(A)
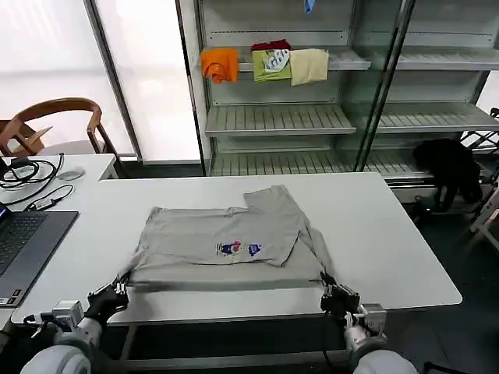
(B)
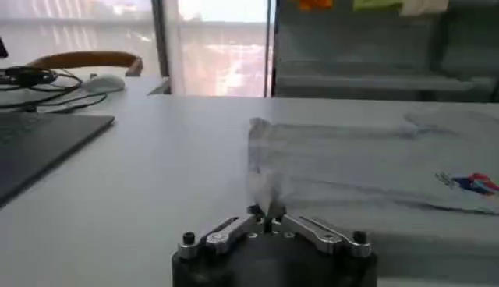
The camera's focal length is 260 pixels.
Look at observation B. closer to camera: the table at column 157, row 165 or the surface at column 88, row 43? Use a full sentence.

Looking at the table at column 157, row 165 and the surface at column 88, row 43, what sits nearer the lens is the table at column 157, row 165.

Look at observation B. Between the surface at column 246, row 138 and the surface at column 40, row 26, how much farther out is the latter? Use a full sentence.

The depth offset of the surface at column 40, row 26 relative to the surface at column 246, row 138 is 49.6 inches.

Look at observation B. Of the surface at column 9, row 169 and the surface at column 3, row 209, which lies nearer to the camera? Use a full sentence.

Weighing the surface at column 9, row 169 against the surface at column 3, row 209 for camera distance, the nearer is the surface at column 3, row 209.

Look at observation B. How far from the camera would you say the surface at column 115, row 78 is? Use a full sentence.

Measured from the camera, the surface at column 115, row 78 is 27.6 inches away.

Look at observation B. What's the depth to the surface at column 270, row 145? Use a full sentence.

The surface at column 270, row 145 appears at a camera distance of 15.3 inches.

